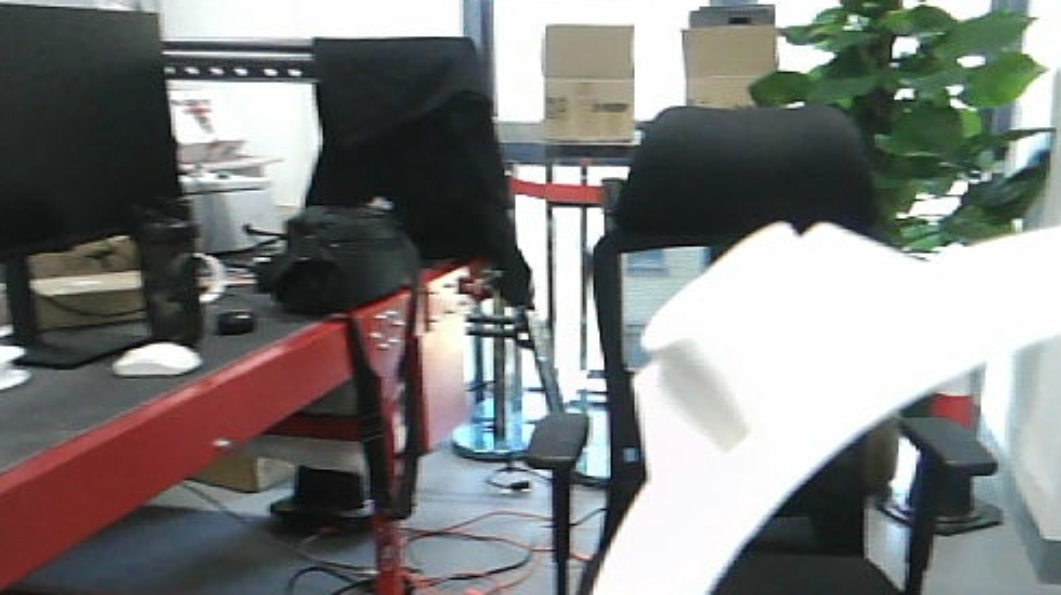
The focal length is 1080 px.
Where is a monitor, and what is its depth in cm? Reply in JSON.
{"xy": [40, 117], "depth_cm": 142.7}
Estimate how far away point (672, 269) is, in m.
1.77
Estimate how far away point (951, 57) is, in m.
2.50
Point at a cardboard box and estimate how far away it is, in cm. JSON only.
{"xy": [587, 59], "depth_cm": 273.1}
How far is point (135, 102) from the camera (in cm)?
159.3
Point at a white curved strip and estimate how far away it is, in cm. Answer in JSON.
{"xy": [819, 329], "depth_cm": 10.2}
